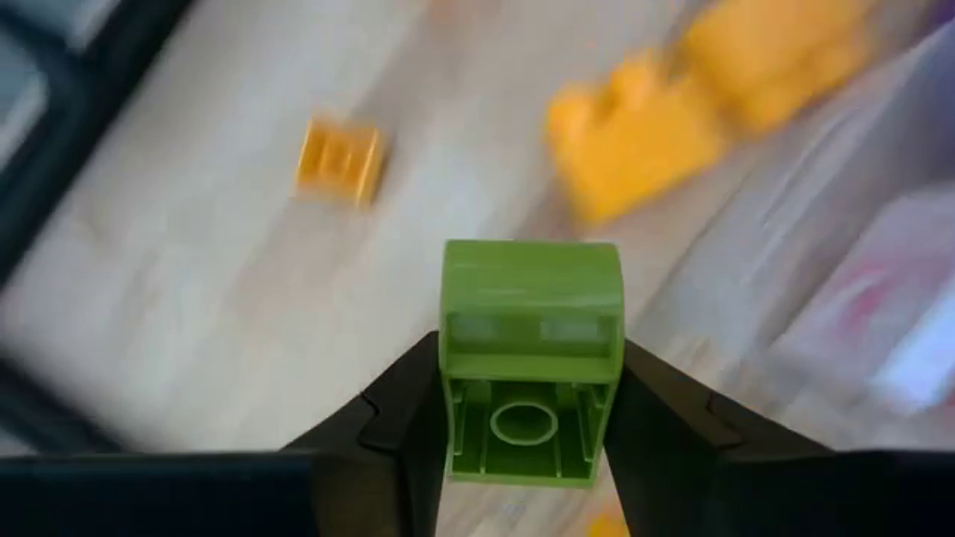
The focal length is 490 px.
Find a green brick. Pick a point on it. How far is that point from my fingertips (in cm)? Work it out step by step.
Where the fingertips would meet: pixel (525, 358), depth ≈ 11.0 cm
Green brick: pixel (530, 363), depth ≈ 8.6 cm
Ahead = object depth − fingertip depth = 8.6 − 11.0 = -2.4 cm
Right of the fingertips ≈ -0.1 cm
Down from the fingertips ≈ -0.3 cm
Straight-line distance = √(ahead² + right² + down²) = √((-2.4)² + (-0.1)² + (-0.3)²) = 2.4 cm
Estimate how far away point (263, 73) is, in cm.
23.8
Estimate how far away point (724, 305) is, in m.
0.240
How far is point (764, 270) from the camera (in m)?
0.239
